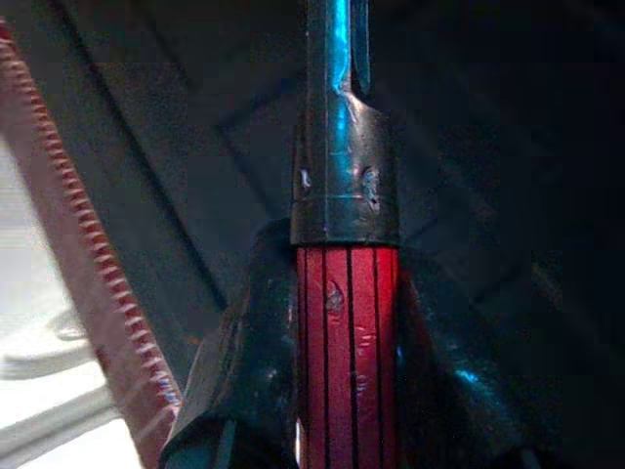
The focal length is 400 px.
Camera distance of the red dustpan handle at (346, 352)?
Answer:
6.9 cm.
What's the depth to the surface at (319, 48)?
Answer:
7.6 cm.
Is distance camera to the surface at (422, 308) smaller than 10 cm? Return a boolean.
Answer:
True
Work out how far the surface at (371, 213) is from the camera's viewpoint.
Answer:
7.0 cm.
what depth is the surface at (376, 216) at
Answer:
7.1 cm.
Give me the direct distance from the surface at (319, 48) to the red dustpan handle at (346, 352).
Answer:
5.6 cm.
